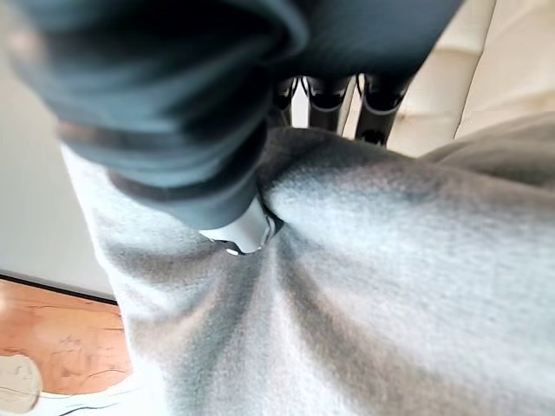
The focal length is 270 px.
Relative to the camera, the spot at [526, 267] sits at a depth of 71 mm.
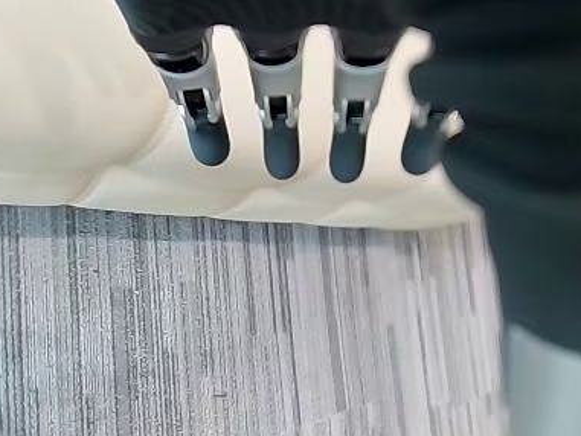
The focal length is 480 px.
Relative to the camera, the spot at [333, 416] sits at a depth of 837 mm.
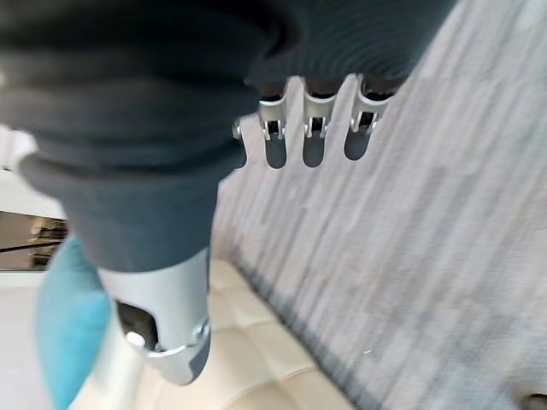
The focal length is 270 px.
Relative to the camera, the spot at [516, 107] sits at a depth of 520 mm.
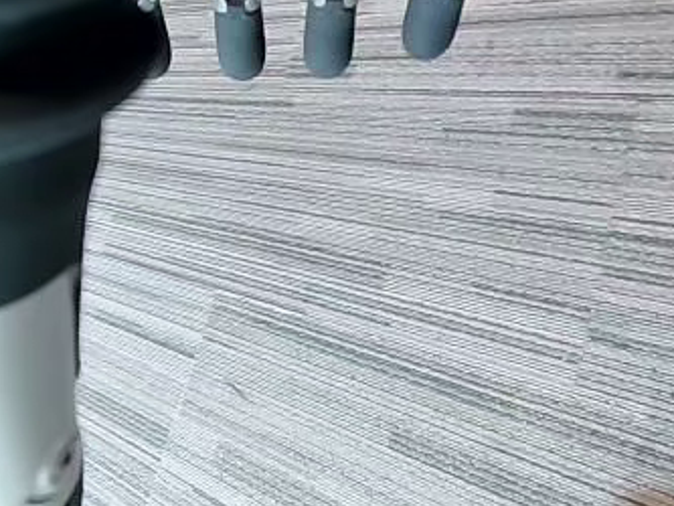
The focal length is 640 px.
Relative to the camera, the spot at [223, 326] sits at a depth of 819 mm.
